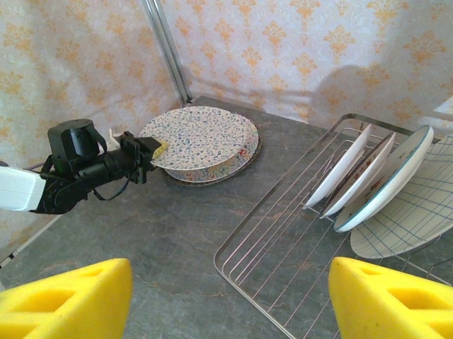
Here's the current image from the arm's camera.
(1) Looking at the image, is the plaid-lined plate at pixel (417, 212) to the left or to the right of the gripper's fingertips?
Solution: Right.
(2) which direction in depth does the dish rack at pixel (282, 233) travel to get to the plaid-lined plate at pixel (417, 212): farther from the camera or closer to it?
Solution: Closer.
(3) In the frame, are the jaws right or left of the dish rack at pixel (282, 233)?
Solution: Left.
